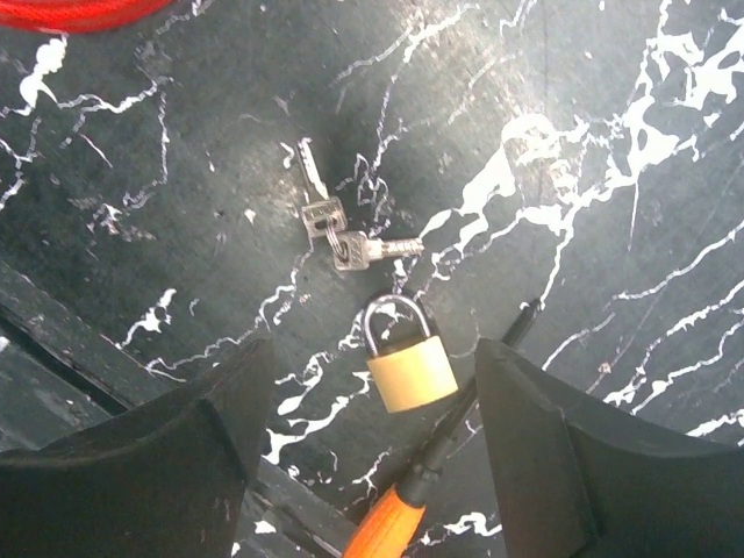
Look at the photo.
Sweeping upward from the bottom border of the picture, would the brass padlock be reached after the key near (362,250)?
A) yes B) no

B) no

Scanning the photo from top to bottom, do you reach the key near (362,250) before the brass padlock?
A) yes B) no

A) yes

